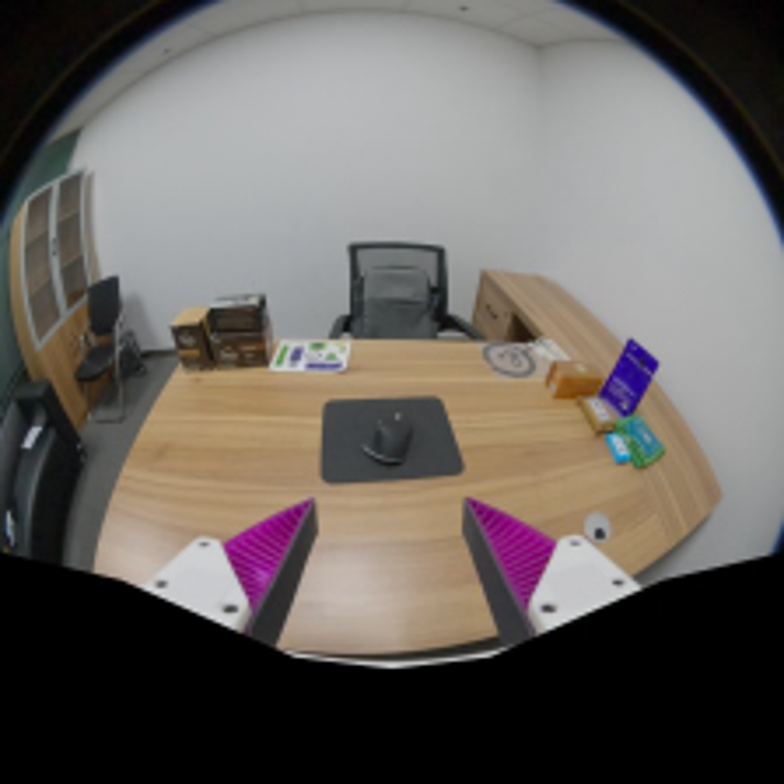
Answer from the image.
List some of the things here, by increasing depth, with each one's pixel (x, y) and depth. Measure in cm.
- black computer mouse: [390, 439], 54.1 cm
- green packet: [642, 442], 56.1 cm
- blue packet: [617, 446], 56.3 cm
- black mouse pad: [344, 421], 60.2 cm
- brown cardboard box: [190, 330], 61.0 cm
- purple box: [635, 369], 62.2 cm
- brown cardboard box: [565, 379], 66.7 cm
- brown cardboard box: [229, 348], 66.9 cm
- white printed paper: [292, 355], 77.0 cm
- white printed paper: [554, 355], 86.6 cm
- black office chair: [397, 288], 115.4 cm
- wooden cabinet: [495, 316], 139.0 cm

